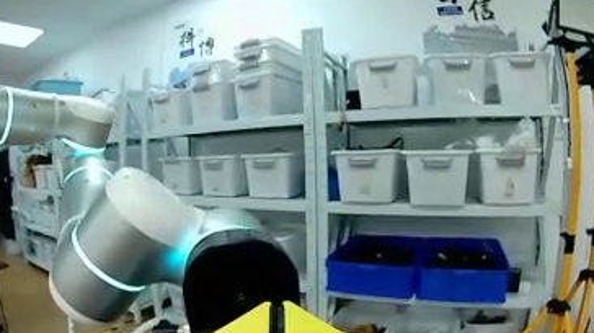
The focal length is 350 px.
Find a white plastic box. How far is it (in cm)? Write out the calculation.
Location: (274, 173)
Endpoints: (273, 154), (276, 198)
Size in pixels = sqrt((276 - 273)^2 + (198 - 154)^2) = 44 px
Actual size: about 22.5 cm
Depth = focal length * actual size / size in pixels = 350 * 22.5 / 44 = 179.0 cm
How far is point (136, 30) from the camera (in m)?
2.926
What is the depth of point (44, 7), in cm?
237.7
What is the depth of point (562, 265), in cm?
101.8
